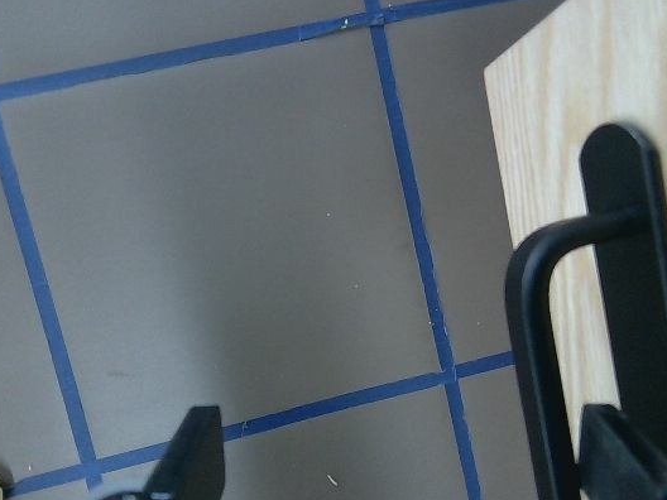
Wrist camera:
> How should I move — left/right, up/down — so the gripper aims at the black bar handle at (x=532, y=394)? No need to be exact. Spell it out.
right: three centimetres; up: one centimetre
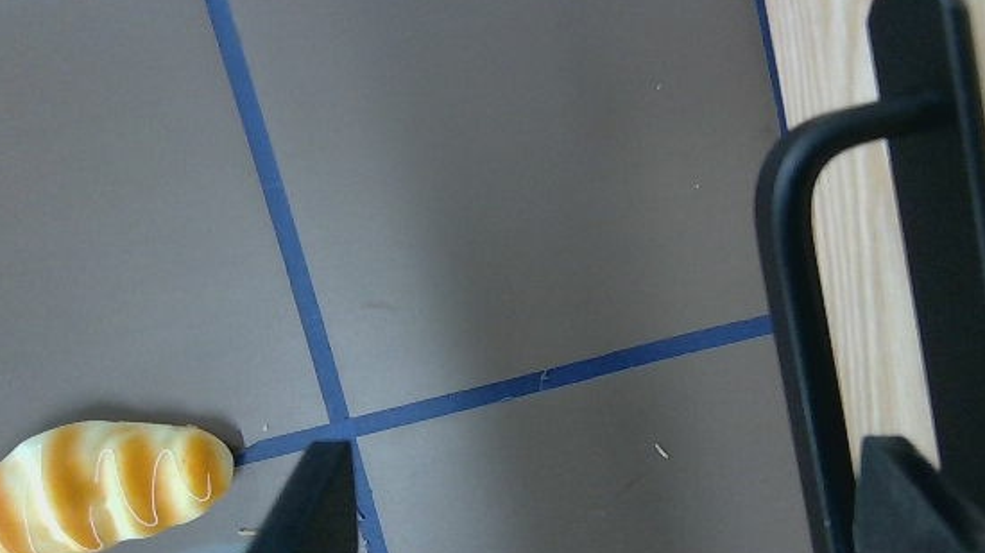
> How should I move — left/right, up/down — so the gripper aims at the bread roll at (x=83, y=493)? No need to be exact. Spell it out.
left: twenty-one centimetres; down: ten centimetres
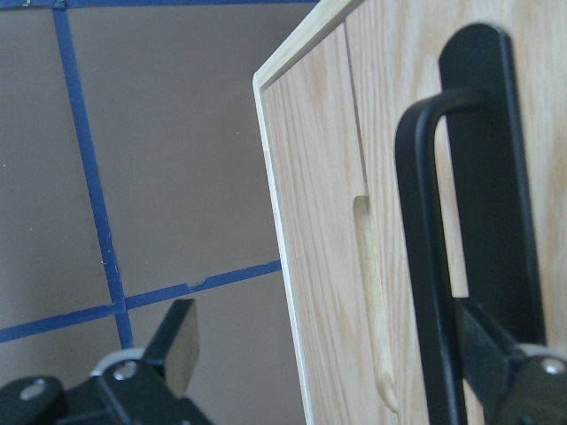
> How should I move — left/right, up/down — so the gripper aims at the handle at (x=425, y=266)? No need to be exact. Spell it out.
right: three centimetres; up: three centimetres
